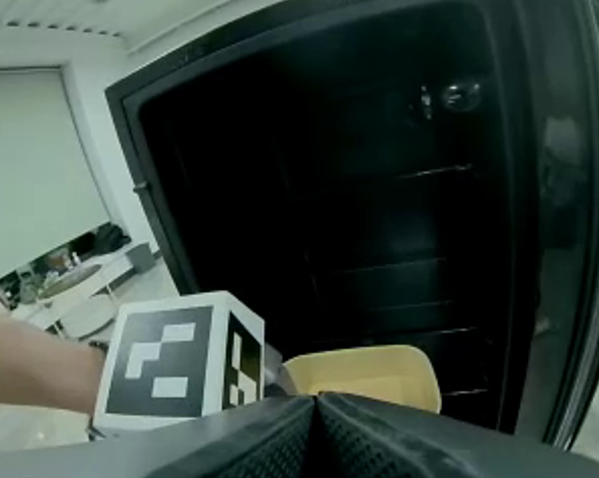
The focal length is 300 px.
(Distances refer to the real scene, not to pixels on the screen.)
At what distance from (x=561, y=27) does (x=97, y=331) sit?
2.879 m

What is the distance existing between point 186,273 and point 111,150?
3.720 metres

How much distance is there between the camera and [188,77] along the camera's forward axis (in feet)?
0.862

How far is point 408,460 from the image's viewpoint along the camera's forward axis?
6.0cm

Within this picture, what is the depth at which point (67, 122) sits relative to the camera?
2906 mm

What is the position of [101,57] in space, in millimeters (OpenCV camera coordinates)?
(-2444, -2208, 3090)

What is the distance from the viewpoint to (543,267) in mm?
189

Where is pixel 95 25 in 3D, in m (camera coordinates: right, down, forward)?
(-2.438, -2.507, 2.827)

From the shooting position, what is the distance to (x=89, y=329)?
2.165 meters

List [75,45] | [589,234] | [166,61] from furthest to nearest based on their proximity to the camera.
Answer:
[75,45] → [166,61] → [589,234]

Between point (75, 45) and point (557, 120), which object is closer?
point (557, 120)

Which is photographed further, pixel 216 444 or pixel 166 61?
pixel 166 61

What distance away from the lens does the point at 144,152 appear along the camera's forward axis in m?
0.301

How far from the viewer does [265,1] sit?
3009 mm

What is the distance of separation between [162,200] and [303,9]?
0.765 feet

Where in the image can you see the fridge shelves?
[345,198]

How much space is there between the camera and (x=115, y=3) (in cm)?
256.7

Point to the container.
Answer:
(366, 376)

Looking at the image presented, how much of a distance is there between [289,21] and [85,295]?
285.9 centimetres
